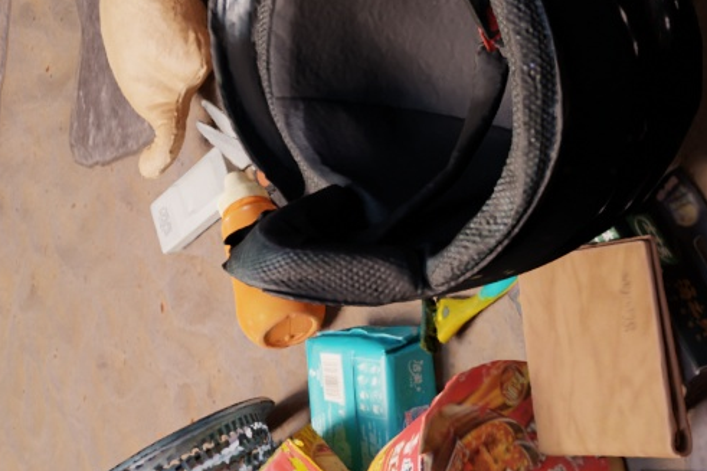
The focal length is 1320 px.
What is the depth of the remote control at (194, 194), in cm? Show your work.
Opposite edges: (155, 230), (229, 166)
True size parallel to the image plane ≈ 8.2 cm
Apparent size = √((229 - 155)² + (230 - 166)²) = 98 px
Distance from the camera = focal length · true size / apparent size = 1320 · 8.2 / 98 = 110.4 cm
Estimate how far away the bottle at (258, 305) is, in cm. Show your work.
Opposite edges: (225, 179), (304, 341)
True size parallel to the image plane ≈ 13.7 cm
Apparent size = √((304 - 225)² + (341 - 179)²) = 180 px
Distance from the camera = focal length · true size / apparent size = 1320 · 13.7 / 180 = 100.5 cm
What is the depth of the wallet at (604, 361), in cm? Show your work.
Opposite edges: (586, 245), (617, 457)
True size parallel to the image plane ≈ 11.5 cm
Apparent size = √((617 - 586)² + (457 - 245)²) = 214 px
Distance from the camera = focal length · true size / apparent size = 1320 · 11.5 / 214 = 70.9 cm
